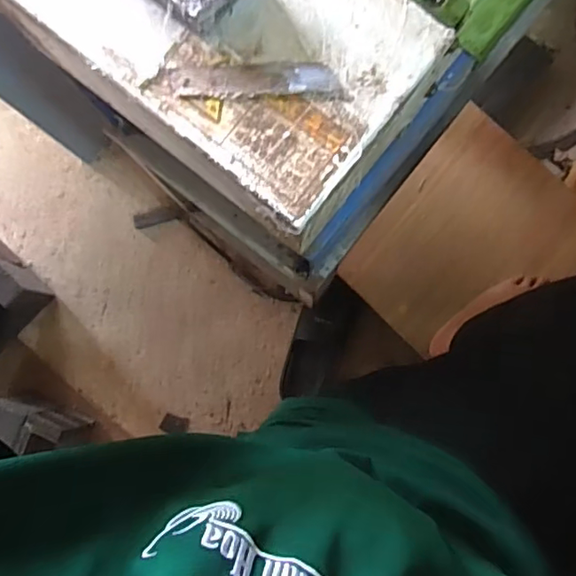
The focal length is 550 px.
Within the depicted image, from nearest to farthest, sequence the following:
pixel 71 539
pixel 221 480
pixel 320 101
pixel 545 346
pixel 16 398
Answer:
pixel 71 539, pixel 221 480, pixel 320 101, pixel 545 346, pixel 16 398

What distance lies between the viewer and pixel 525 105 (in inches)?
47.12

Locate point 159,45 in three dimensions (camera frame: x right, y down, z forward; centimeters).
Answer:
(-7.6, -14.3, 32.6)

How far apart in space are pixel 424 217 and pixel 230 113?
0.776 meters

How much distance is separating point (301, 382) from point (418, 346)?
25.6 centimetres

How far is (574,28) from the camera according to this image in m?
1.206

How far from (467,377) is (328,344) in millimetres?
389

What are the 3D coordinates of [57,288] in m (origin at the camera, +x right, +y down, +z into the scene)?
(-0.507, 0.001, 1.210)

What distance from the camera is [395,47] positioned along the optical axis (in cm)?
32.2

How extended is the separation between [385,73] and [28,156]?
1.138 metres

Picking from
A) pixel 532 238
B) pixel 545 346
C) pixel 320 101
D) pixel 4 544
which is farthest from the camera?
pixel 532 238

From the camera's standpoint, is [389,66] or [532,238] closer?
[389,66]

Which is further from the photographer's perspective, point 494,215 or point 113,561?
point 494,215

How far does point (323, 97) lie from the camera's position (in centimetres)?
32.1

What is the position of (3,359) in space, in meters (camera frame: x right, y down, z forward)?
(-0.607, 0.152, 1.174)

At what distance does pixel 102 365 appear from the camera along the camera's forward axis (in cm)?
119.1

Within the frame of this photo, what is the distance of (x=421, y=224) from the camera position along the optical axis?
1.041m

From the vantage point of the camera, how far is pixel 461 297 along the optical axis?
102.4 centimetres

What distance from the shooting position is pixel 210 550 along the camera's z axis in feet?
0.673

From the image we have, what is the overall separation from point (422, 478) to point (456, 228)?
2.224ft

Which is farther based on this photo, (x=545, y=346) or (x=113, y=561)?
(x=545, y=346)

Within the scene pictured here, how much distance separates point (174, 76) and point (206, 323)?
908 millimetres

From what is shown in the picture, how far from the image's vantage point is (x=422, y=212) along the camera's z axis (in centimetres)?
104.3
